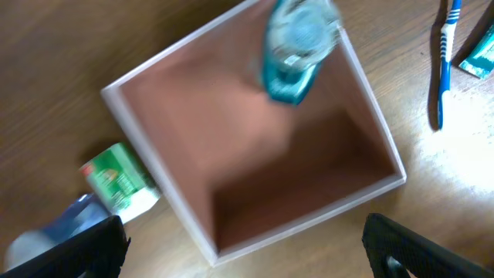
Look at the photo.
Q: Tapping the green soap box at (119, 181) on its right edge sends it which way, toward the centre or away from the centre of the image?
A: Away from the centre.
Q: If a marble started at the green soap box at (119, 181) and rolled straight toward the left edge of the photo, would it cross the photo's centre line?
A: No.
